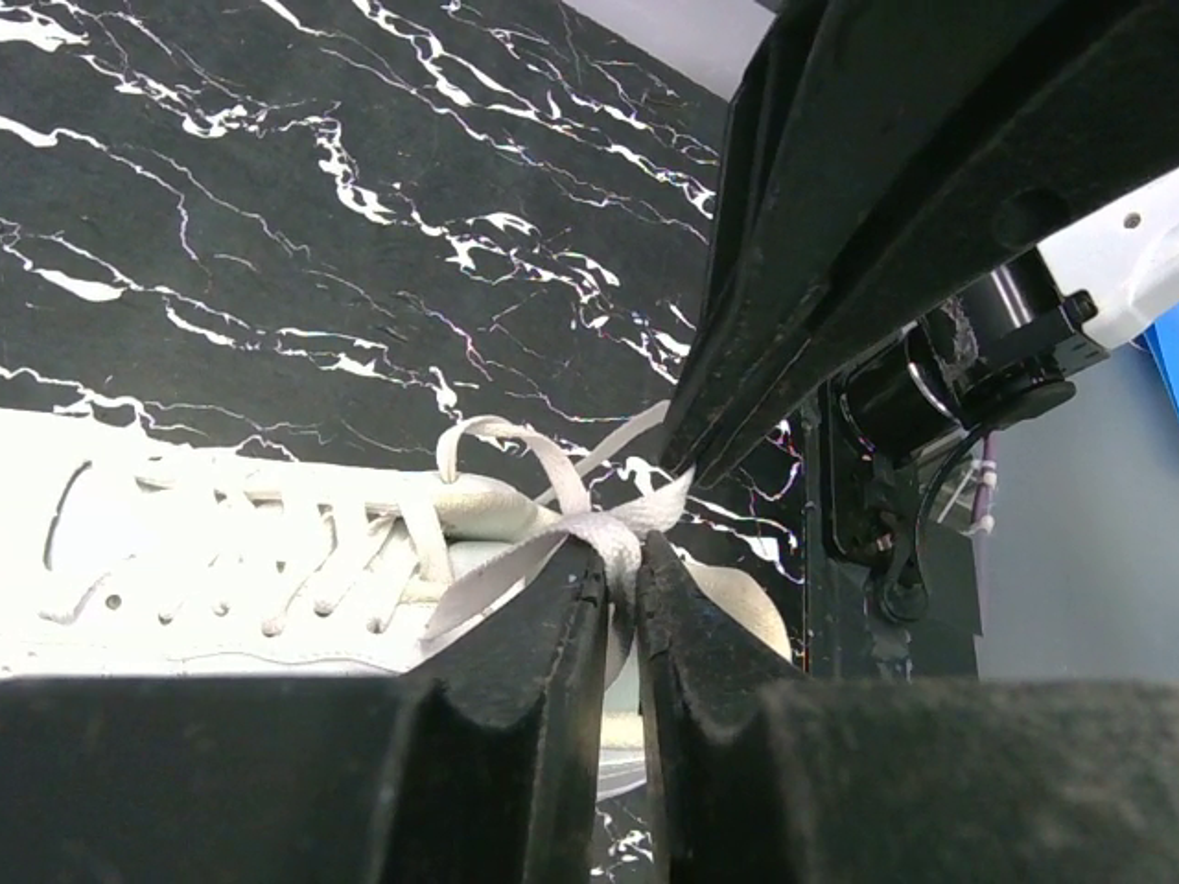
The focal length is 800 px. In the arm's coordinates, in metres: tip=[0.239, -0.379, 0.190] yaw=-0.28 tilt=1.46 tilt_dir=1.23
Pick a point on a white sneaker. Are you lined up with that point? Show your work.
White sneaker: at (91, 551)
Spot straight below the gripper: (619, 544)
Error right in the picture ≈ -0.094 m
Error up in the picture ≈ 0.019 m
Picture right, in the arm's axes = (cos(yaw), sin(yaw)) = (cos(-0.28), sin(-0.28)) = (0.961, -0.276)
Picture up, in the arm's axes = (-sin(yaw), cos(yaw)) = (0.276, 0.961)
Move = error right × picture right + error up × picture up = -0.094 × (0.961, -0.276) + 0.019 × (0.276, 0.961) = (-0.085, 0.044) m
New position = tip + move = (0.239, -0.379) + (-0.085, 0.044) = (0.154, -0.335) m
Distance to move = √((-0.085)² + 0.044²) = 0.096 m
Lined up (within 0.02 m)? 0.096 ≥ 0.02, so no
